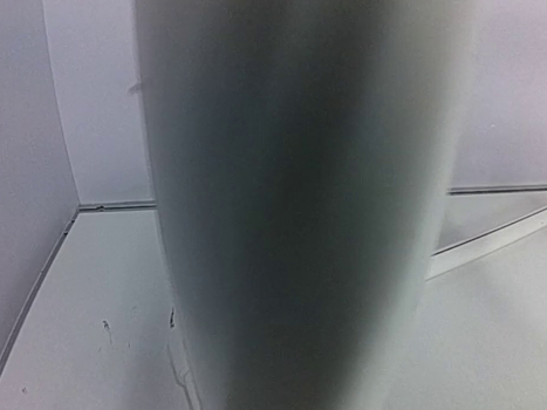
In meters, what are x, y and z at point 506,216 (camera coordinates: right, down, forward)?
(0.313, 0.015, 0.475)

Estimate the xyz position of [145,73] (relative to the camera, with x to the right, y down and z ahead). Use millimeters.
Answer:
(-156, -159, 450)

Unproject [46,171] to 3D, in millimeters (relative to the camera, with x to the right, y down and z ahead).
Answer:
(-281, -41, 438)

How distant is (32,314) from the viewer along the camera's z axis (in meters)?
0.338

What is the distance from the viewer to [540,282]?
14.25 inches

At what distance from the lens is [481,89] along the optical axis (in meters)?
0.496

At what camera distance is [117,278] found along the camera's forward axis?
0.389 metres

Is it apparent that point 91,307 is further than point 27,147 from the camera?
No

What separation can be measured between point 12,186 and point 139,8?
0.240 meters

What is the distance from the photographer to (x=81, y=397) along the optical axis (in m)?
0.265

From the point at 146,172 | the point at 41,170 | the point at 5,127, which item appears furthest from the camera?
the point at 146,172

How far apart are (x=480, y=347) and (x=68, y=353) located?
1.182 feet

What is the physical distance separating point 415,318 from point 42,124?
0.464 metres

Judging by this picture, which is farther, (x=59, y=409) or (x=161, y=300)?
(x=161, y=300)

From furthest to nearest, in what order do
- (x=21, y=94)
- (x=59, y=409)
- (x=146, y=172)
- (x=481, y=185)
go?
(x=481, y=185) > (x=146, y=172) > (x=21, y=94) > (x=59, y=409)

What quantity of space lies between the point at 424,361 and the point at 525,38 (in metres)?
0.460

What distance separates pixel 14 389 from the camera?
0.262 m

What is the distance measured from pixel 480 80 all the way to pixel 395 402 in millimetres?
440

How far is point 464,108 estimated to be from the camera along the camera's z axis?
1.608 ft

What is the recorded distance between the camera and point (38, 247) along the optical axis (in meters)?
0.409

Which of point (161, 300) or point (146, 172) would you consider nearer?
point (161, 300)

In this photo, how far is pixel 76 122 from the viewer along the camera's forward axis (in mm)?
477

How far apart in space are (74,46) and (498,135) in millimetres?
606
